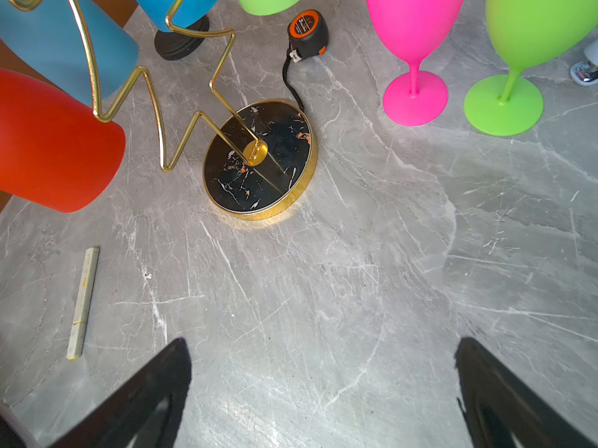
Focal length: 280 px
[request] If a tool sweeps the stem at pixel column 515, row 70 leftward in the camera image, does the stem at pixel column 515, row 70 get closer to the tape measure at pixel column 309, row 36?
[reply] yes
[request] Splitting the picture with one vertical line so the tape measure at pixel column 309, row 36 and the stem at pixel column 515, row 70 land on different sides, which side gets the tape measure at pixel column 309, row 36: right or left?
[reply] left
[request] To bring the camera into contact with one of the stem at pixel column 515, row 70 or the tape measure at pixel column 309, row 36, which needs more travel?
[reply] the tape measure
